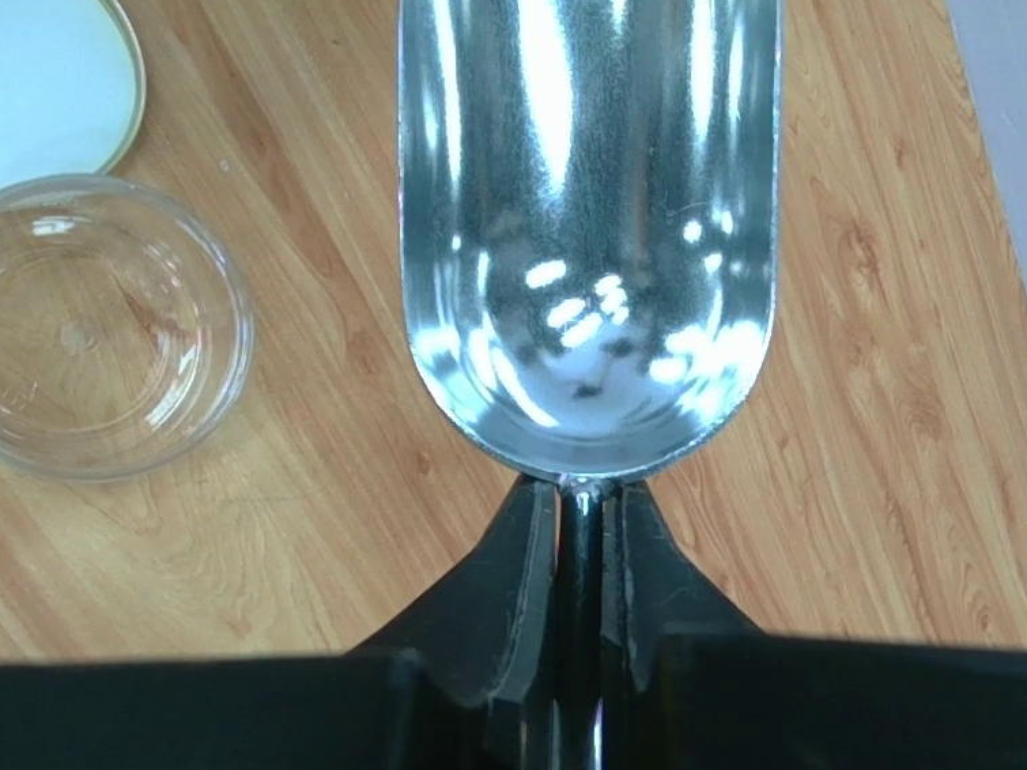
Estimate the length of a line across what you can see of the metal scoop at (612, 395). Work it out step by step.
Physical size ≈ 4.4 cm
Edges: (433, 395), (747, 395)
Size in pixels = 747 - 433 = 314 px
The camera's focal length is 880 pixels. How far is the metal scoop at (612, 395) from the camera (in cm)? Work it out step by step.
Depth = focal length · physical size / size in pixels = 880 · 4.4 / 314 = 12.3 cm
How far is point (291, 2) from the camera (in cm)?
31.7
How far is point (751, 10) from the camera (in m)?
0.118
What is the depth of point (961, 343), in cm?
56.6
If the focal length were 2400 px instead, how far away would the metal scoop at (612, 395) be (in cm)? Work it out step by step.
Depth = focal length · physical size / size in pixels = 2400 · 4.4 / 314 = 33.6 cm
